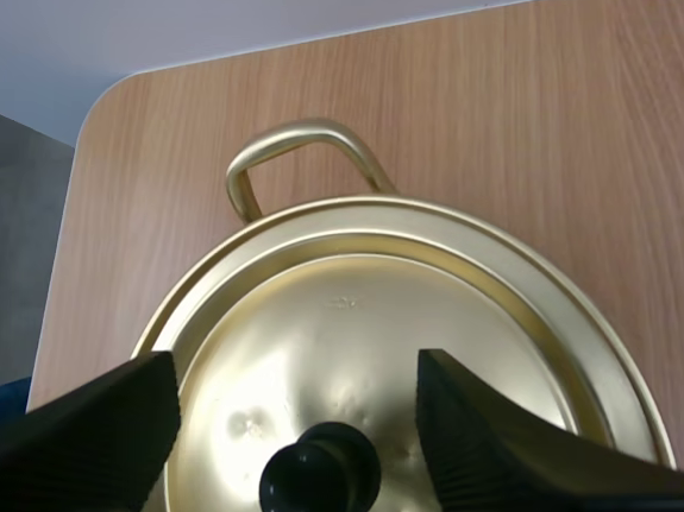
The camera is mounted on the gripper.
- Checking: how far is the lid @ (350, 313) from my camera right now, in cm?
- I'd say 15.1 centimeters.
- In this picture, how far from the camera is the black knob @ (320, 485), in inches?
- I'd estimate 4.4 inches.
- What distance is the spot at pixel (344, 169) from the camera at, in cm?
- Approximately 24.1 centimeters.
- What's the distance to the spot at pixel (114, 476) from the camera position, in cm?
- It's roughly 8.9 centimeters from the lens.
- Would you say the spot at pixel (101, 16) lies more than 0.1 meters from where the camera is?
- Yep
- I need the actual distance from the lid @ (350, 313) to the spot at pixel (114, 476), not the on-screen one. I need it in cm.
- Just about 8.1 centimeters.
